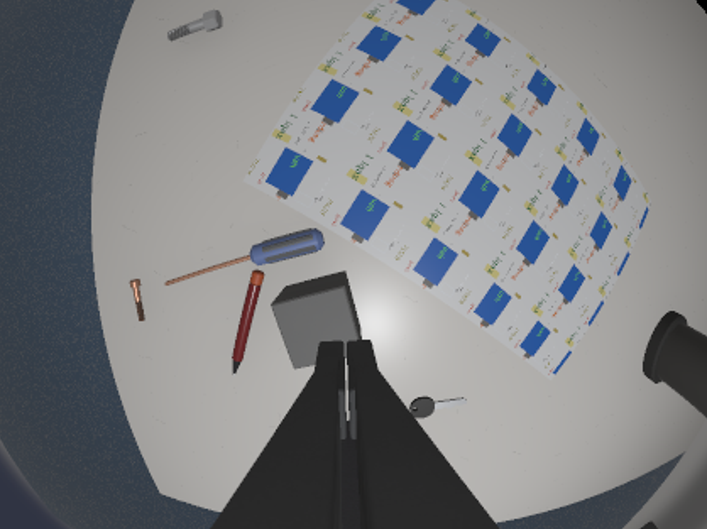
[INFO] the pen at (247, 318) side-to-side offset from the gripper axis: Left by 65 mm.
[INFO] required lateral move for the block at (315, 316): Left.
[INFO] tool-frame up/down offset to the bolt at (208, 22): Up by 211 mm.
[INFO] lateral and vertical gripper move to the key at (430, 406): Right by 69 mm, down by 83 mm.
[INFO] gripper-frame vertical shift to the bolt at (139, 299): Up by 7 mm.
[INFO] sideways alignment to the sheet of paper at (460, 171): Right by 75 mm.
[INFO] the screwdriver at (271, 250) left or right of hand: Left.
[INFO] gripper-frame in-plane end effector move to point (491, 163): Right by 98 mm, up by 102 mm.
